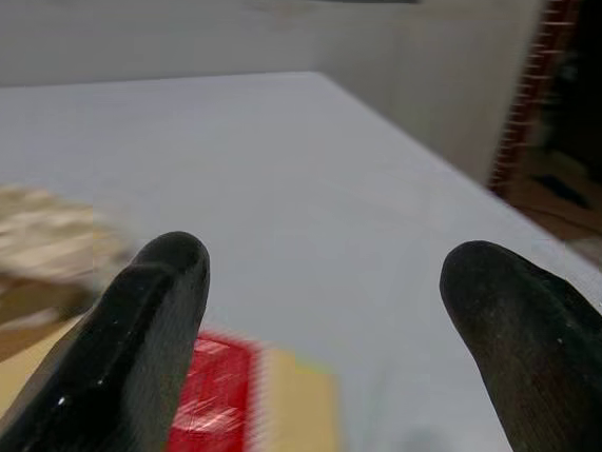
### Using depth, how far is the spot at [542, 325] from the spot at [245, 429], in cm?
roughly 13.7 centimetres

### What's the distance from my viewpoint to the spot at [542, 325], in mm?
roughly 69 millimetres

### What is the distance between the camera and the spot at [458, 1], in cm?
roughly 80.4 centimetres

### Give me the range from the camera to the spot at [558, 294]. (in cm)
roughly 7.3 centimetres

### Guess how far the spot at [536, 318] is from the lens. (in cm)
roughly 7.1 centimetres

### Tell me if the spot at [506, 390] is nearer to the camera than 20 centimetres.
yes

